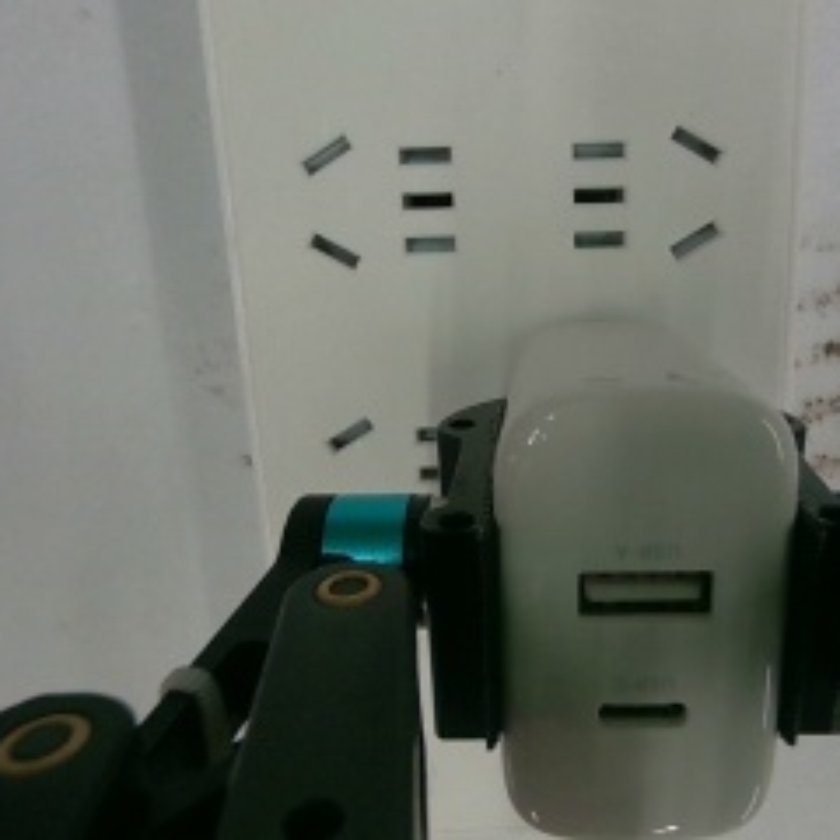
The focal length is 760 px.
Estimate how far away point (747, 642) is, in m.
0.082
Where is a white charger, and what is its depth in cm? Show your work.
Location: (645, 467)
Edge pixels: (502, 579), (782, 579)
Apparent size = 782 - 502 = 280 px
Physical size ≈ 3.0 cm
Distance = focal length × physical size / apparent size = 760 × 3.0 / 280 = 8.1 cm
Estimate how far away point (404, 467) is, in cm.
12.1
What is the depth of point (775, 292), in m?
0.116
